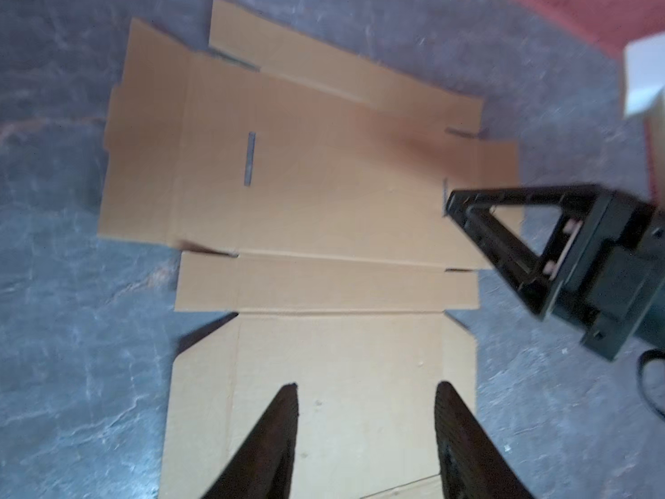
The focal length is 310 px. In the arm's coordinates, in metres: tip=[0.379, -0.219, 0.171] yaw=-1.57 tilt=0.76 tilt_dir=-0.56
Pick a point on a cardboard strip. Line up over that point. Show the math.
Cardboard strip: pixel (254, 40)
Spot straight below the gripper: (270, 328)
Gap right in the image ~ -0.024 m
Gap up in the image ~ 0.217 m
Image right, in the arm's axes = (cos(yaw), sin(yaw)) = (cos(-1.57), sin(-1.57)) = (0.001, -1.000)
Image up, in the arm's axes = (-sin(yaw), cos(yaw)) = (1.000, 0.001)
Move = gap right * image right + gap up * image up = -0.024 * (0.001, -1.000) + 0.217 * (1.000, 0.001) = (0.217, 0.024) m
New position = tip + move = (0.379, -0.219) + (0.217, 0.024) = (0.596, -0.195) m
Length of the move = sqrt(0.217**2 + 0.024**2) = 0.218 m
Lined up before the move (within 0.02 m)? 0.218 >= 0.02, so no
